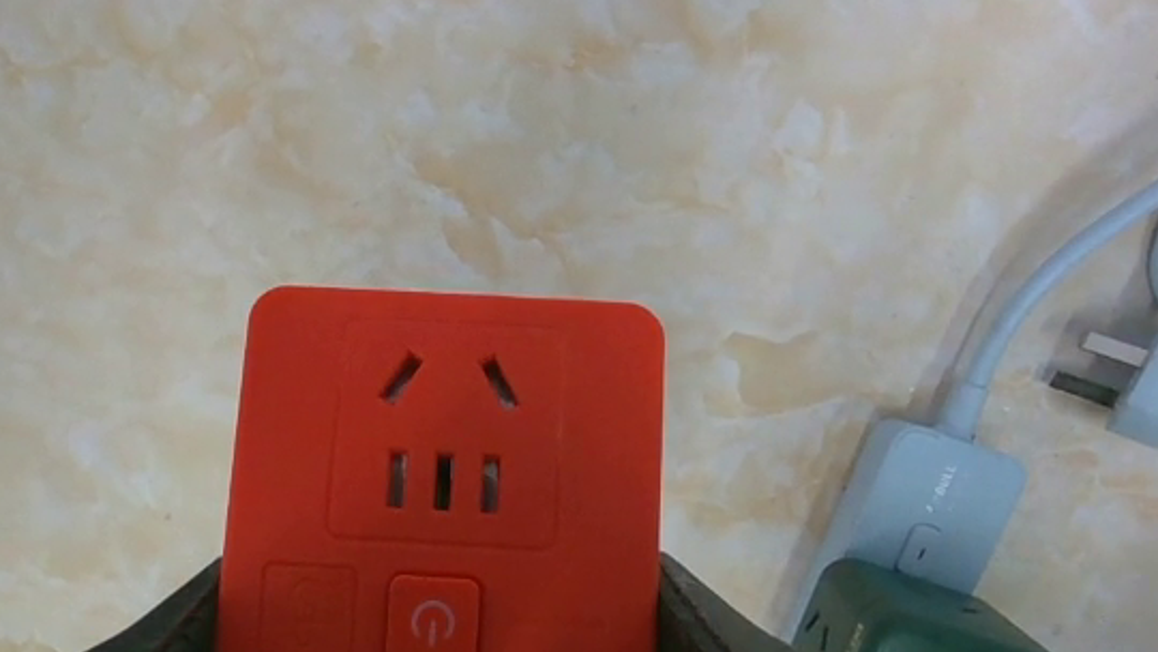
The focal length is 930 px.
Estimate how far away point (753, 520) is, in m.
0.330
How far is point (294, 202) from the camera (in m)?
0.328
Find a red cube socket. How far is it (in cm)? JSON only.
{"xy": [444, 498], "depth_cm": 12.7}
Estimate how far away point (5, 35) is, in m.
0.329
